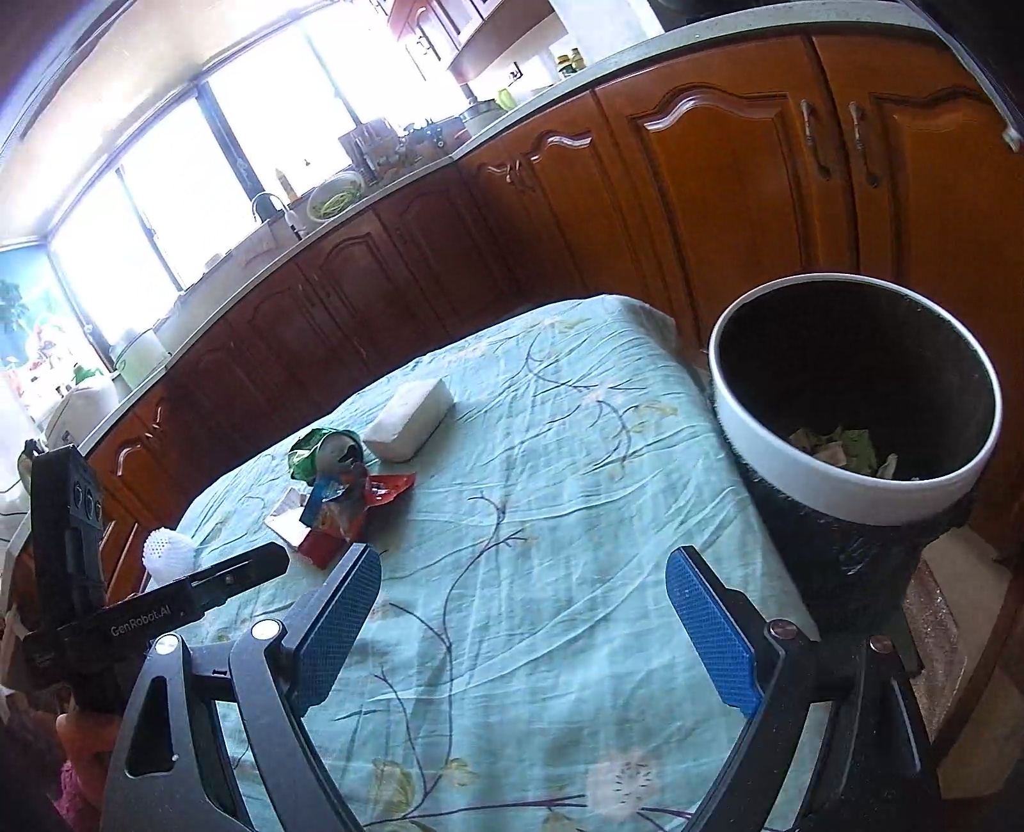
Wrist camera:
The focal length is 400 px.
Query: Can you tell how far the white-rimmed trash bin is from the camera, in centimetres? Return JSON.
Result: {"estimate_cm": 24.0}
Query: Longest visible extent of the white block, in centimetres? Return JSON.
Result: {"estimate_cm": 8.5}
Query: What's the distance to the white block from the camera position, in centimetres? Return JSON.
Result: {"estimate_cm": 32.0}
